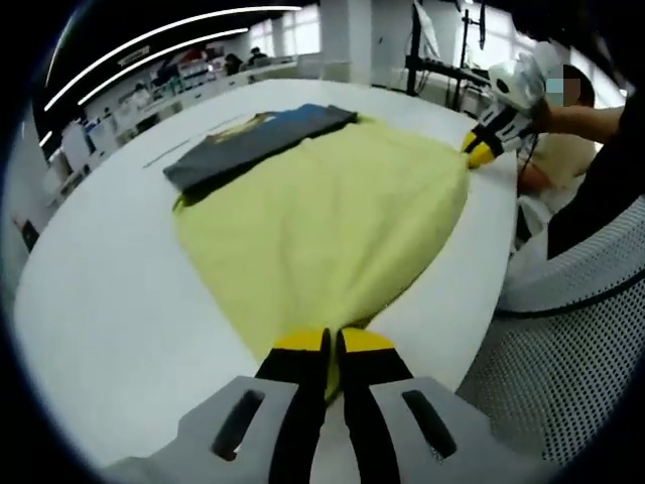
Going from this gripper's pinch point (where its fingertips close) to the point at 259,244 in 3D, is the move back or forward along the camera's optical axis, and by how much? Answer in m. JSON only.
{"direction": "forward", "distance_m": 0.041}

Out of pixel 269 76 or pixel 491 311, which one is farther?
pixel 269 76

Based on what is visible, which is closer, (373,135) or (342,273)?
(342,273)

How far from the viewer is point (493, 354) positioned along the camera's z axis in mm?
101

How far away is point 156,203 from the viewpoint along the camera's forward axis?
0.707 feet

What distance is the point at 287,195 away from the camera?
204 mm

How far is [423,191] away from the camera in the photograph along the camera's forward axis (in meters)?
0.203

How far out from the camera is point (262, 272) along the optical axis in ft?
0.487

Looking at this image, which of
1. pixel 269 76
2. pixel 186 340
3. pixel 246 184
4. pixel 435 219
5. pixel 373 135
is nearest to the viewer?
pixel 186 340

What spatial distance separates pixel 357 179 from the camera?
0.218 metres

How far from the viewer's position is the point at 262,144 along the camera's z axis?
27.4 centimetres

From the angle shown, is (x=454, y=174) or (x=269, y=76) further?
(x=269, y=76)

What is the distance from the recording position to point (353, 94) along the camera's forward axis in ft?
1.677

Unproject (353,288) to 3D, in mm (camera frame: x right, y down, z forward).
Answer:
(14, 33, 137)

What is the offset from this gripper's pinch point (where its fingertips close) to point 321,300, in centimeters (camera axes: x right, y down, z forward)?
(-0.3, -1.0, 1.0)

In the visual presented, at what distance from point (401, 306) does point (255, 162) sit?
23.0 cm

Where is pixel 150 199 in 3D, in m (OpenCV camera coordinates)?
(-0.261, -0.057, 0.224)

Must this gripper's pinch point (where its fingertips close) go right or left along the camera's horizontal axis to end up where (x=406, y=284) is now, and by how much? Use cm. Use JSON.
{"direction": "right", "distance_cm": 5.5}

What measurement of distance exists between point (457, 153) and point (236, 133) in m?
0.364

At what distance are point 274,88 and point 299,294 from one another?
2.728 ft

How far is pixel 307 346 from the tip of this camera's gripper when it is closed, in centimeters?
3.6

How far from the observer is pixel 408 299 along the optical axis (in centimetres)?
13.4

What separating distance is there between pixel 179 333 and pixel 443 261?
210 mm

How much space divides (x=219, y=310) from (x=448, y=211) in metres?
0.214

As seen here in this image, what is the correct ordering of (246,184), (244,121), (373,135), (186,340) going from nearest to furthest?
(186,340) → (246,184) → (373,135) → (244,121)

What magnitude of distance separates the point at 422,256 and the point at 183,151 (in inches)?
16.81

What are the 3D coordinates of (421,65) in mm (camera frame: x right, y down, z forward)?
(344, -657, 557)
